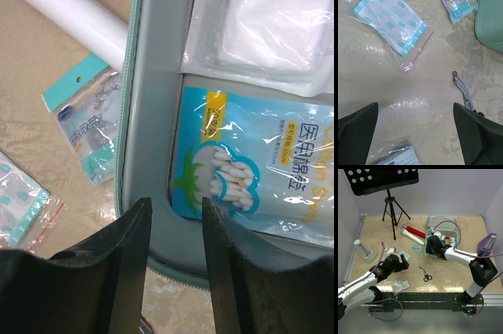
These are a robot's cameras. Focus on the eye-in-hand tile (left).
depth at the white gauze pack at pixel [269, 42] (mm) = 176
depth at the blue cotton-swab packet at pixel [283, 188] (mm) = 171
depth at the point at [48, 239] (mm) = 258
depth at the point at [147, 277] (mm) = 233
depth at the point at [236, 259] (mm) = 68
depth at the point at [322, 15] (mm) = 159
